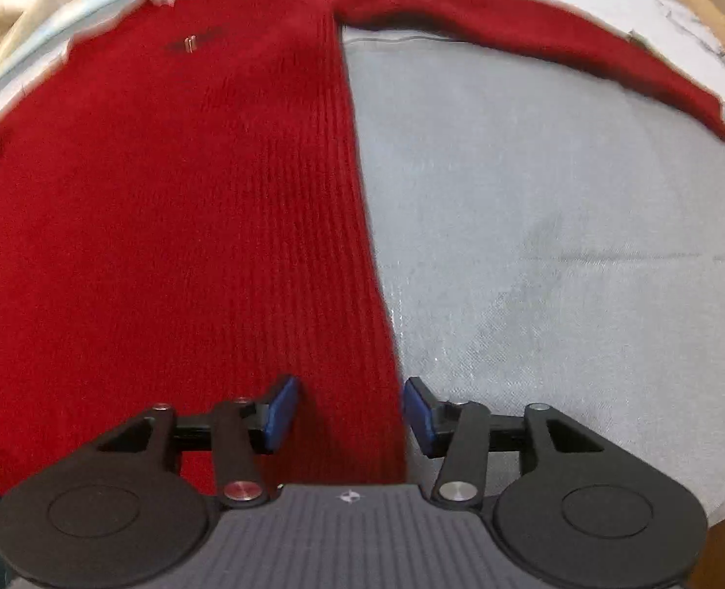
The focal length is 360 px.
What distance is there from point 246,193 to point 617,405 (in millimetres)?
252

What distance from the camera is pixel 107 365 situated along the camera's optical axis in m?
0.164

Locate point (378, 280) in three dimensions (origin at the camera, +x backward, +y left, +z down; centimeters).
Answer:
(-19.3, -0.8, -0.7)

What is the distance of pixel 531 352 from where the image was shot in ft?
0.588

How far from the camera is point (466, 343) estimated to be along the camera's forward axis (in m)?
0.182

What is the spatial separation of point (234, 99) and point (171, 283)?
15.6cm

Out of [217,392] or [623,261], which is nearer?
[217,392]

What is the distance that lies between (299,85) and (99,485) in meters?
0.270

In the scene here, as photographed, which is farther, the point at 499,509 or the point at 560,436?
the point at 560,436

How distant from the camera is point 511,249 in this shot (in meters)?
0.198

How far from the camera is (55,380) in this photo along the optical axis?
16.0 centimetres

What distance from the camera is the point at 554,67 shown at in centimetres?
25.2

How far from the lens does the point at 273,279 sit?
0.189 meters

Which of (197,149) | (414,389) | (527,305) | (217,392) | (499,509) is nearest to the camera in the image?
(499,509)

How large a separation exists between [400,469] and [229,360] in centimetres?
9.4

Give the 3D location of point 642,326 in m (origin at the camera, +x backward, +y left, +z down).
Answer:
(-0.178, -0.174, 0.019)

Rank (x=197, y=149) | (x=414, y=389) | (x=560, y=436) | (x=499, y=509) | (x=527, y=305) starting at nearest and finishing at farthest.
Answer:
(x=499, y=509) < (x=560, y=436) < (x=414, y=389) < (x=527, y=305) < (x=197, y=149)

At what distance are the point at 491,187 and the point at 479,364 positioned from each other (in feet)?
0.365

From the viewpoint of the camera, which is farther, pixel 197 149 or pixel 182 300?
pixel 197 149

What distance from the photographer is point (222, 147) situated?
0.224 m

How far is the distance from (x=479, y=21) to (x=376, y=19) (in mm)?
92

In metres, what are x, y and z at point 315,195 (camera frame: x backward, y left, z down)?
(-0.207, 0.027, -0.058)

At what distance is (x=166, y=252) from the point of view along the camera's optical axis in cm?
19.2
